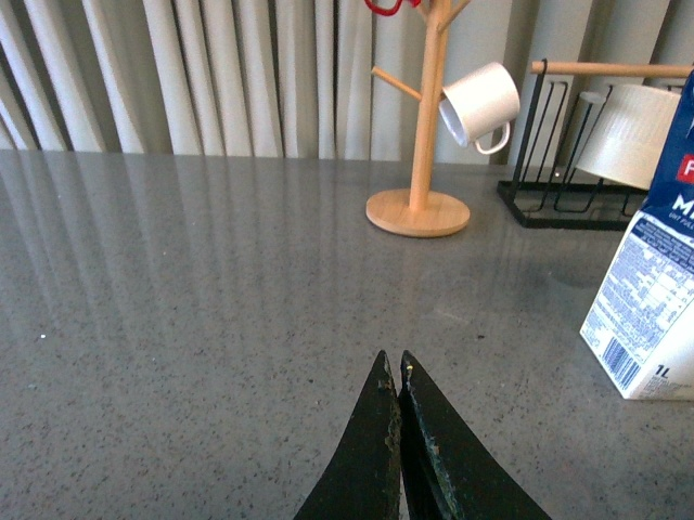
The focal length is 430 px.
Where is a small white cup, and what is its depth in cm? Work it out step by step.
Pixel: (480, 104)
Edges: (447, 130), (518, 94)
Span in the image = √((518 - 447)² + (130 - 94)²) = 80 px
Actual span ≈ 8.8 cm
Depth = focal length · actual span / span in the image = 430 · 8.8 / 80 = 47.3 cm
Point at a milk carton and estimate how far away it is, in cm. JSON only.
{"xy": [648, 303], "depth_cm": 27.5}
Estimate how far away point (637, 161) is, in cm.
45.9
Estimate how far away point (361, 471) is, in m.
0.064
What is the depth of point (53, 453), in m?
0.241
